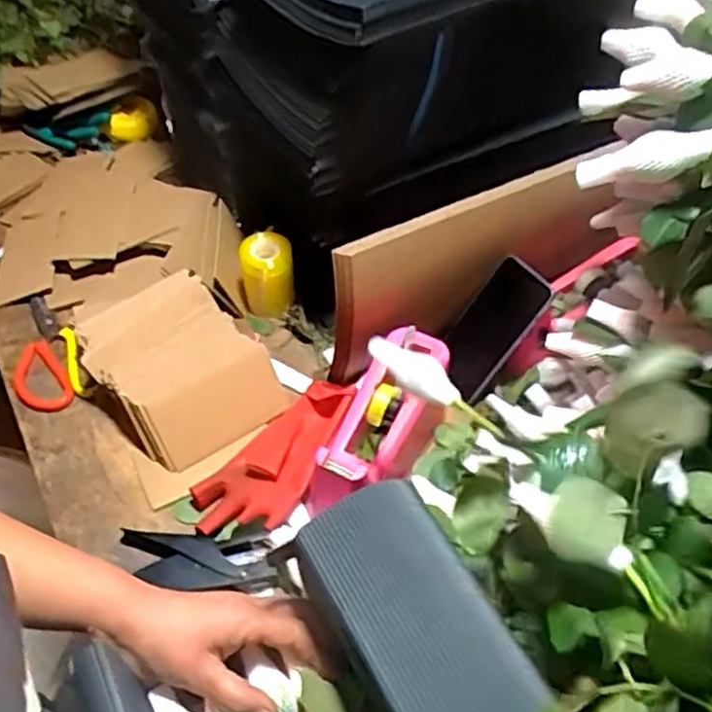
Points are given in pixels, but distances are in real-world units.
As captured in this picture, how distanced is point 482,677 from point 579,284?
19.82 inches

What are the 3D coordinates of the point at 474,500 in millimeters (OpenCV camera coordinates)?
(90, 111, 552)

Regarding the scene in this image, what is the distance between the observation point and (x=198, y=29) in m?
0.802

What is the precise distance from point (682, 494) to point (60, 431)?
2.013ft

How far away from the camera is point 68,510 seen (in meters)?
0.732

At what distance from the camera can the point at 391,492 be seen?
505 millimetres

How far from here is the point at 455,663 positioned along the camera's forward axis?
450 mm

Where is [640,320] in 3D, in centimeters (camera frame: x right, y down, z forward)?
(24.9, -3.1, 63.2)

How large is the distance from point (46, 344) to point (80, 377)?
71 mm

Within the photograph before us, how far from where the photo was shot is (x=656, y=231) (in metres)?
0.552

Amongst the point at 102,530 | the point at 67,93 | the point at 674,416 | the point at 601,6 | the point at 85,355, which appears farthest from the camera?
the point at 67,93

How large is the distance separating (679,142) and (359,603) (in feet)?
1.174

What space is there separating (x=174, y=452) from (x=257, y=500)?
0.106 meters

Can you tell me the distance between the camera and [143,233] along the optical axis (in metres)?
0.930

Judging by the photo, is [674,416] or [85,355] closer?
[674,416]

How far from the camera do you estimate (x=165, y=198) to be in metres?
1.001

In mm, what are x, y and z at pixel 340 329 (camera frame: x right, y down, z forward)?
(-16, -28, 763)

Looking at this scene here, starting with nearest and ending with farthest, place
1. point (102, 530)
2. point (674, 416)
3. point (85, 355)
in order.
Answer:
point (674, 416), point (102, 530), point (85, 355)

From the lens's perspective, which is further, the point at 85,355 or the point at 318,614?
the point at 85,355

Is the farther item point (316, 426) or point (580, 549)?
point (316, 426)

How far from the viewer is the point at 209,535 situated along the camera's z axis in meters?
0.691

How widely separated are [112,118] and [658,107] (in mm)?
865

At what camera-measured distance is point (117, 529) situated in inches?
27.56
